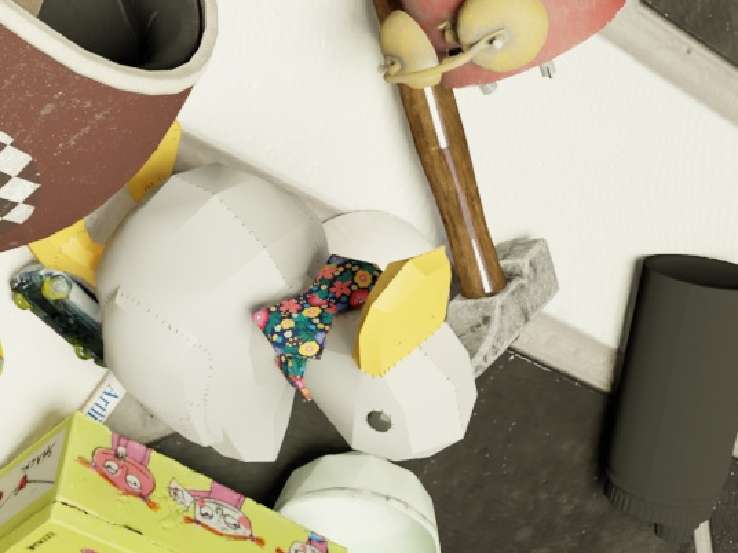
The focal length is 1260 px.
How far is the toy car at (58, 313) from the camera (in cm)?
76.7
